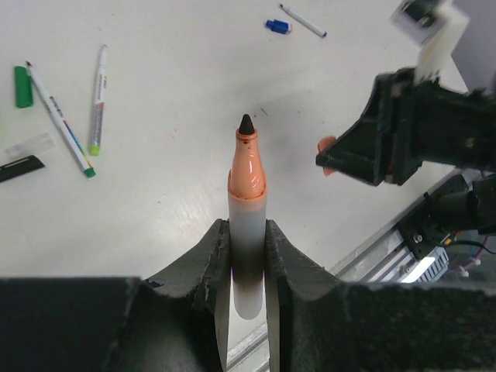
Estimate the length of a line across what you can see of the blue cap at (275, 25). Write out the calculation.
Real size ≈ 3.8 cm
Edge pixels: (266, 23), (290, 30)
Apparent size = √((290 − 266)² + (30 − 23)²) = 25 px
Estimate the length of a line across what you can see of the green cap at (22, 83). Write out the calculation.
Real size ≈ 4.3 cm
Edge pixels: (22, 66), (24, 107)
Apparent size = √((24 − 22)² + (107 − 66)²) = 41 px
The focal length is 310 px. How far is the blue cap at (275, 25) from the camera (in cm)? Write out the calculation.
Distance = focal length × real size / apparent size = 310 × 3.8 / 25 = 47.1 cm
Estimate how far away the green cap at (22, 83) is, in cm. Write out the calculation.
Distance = focal length × real size / apparent size = 310 × 4.3 / 41 = 32.5 cm
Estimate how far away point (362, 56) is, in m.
0.518
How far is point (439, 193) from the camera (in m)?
0.521
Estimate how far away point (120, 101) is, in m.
0.342
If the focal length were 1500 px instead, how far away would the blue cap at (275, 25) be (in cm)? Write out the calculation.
Distance = focal length × real size / apparent size = 1500 × 3.8 / 25 = 228.0 cm
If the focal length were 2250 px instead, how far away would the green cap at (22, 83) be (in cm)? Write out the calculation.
Distance = focal length × real size / apparent size = 2250 × 4.3 / 41 = 236.0 cm
